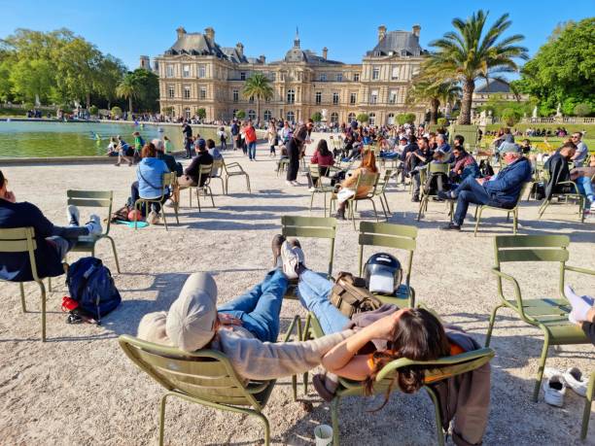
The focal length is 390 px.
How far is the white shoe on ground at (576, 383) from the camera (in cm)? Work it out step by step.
Opposite edges: (565, 371), (586, 395)
Actual span ~ 21.7 cm
Span in the image = sqrt((586 - 565)**2 + (395 - 371)**2) = 32 px
Depth = focal length * actual span / span in the image = 390 * 21.7 / 32 = 264.5 cm
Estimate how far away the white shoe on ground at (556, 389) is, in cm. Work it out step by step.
Opposite edges: (554, 374), (554, 407)
Actual span ~ 21.1 cm
Span in the image = 407 - 374 = 33 px
Depth = focal length * actual span / span in the image = 390 * 21.1 / 33 = 249.4 cm
